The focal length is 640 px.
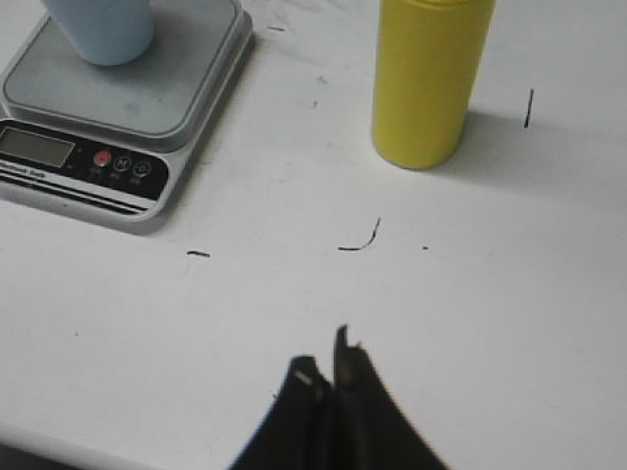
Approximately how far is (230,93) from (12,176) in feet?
0.536

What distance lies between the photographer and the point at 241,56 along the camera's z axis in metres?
0.508

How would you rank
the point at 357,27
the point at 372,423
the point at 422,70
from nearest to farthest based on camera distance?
the point at 372,423 → the point at 422,70 → the point at 357,27

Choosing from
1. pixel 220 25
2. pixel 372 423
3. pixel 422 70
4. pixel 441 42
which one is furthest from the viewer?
pixel 220 25

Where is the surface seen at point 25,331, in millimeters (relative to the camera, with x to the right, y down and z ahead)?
(-175, 58, 395)

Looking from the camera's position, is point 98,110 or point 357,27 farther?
point 357,27

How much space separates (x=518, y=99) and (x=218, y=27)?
229 millimetres

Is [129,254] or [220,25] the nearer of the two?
[129,254]

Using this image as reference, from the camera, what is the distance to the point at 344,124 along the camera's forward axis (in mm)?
473

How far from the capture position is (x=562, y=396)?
1.201ft

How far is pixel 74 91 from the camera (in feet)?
1.457

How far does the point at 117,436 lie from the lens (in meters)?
0.361

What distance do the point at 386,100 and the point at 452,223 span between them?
0.304ft

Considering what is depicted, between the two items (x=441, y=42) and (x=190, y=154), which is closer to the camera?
(x=441, y=42)

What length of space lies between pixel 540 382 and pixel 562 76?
0.247 m

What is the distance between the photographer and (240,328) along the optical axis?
0.393 metres

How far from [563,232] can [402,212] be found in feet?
0.348

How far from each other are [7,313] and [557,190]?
1.201 ft

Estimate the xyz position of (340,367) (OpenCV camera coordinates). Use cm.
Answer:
(0.5, 2.3, 11.1)

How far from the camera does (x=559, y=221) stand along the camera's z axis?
427 mm

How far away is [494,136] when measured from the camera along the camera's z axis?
465 millimetres

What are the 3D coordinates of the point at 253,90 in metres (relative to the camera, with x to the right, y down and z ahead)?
(-0.046, -0.110, 0.489)

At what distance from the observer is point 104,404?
371 millimetres
